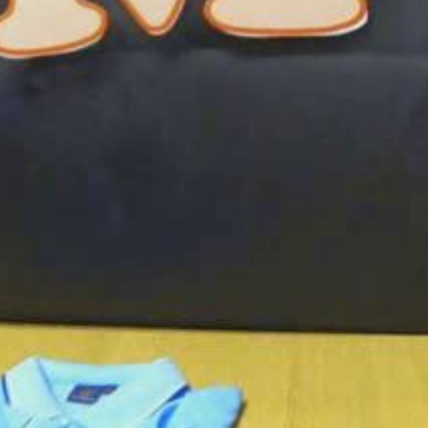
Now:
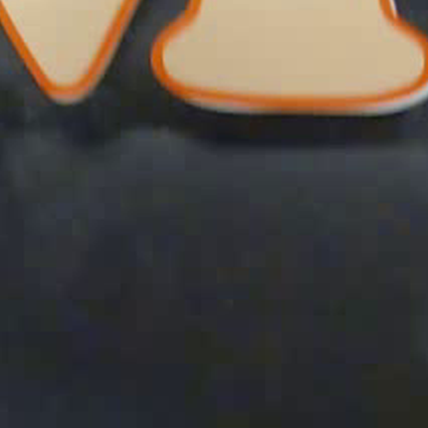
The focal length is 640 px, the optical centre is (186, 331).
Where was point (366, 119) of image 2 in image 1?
[328, 39]
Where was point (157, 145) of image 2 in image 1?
[209, 57]
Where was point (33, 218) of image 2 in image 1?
[138, 101]
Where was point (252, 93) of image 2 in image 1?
[262, 27]
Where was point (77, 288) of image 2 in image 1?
[165, 141]
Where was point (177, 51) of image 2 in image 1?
[218, 5]
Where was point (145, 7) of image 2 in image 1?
out of view
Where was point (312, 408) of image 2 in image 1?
[307, 208]
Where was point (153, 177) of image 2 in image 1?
[208, 77]
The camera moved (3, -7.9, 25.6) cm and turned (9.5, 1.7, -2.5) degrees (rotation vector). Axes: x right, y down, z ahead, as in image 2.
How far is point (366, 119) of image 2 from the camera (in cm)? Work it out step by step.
Match in image 1: (328, 39)
Lens distortion: too large to triangulate
Depth ≈ 30.0 cm
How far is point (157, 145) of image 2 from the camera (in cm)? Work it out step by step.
Match in image 1: (209, 57)
Lens distortion: too large to triangulate
Depth ≈ 31.5 cm
